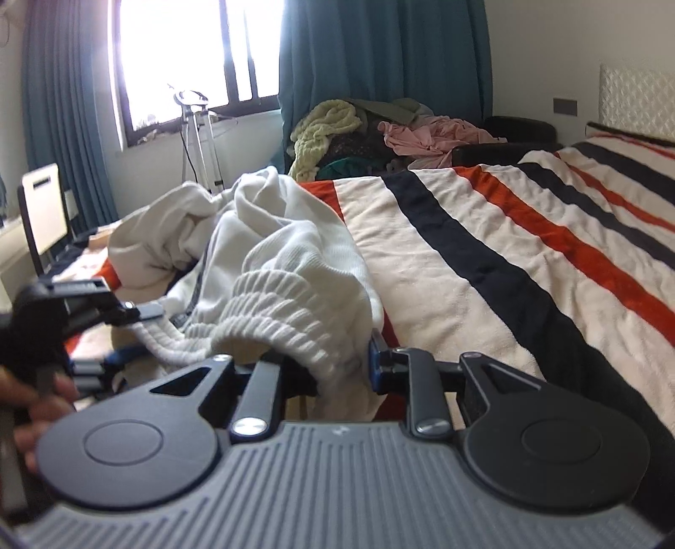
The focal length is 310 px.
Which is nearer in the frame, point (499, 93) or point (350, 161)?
point (350, 161)

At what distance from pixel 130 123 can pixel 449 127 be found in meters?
2.004

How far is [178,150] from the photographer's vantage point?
5.496 ft

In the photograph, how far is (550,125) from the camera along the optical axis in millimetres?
1404

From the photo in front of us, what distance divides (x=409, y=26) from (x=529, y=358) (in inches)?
81.20

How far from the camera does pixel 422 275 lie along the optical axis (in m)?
0.408

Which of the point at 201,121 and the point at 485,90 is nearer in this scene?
the point at 201,121

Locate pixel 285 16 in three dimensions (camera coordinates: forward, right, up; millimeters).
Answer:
(1383, -338, 1432)

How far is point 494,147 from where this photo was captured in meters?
1.248

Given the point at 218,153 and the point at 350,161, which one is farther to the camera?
the point at 218,153

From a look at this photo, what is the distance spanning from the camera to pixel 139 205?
1736mm

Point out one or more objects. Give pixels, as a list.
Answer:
- white headboard (633,101)

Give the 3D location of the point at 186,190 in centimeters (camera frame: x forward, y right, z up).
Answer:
(48.3, -26.9, 12.6)

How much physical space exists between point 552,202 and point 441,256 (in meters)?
0.397

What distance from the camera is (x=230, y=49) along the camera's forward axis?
159.3 cm

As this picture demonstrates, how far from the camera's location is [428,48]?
1639 mm

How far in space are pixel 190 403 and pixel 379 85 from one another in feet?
6.616

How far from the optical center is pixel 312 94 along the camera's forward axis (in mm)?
1626
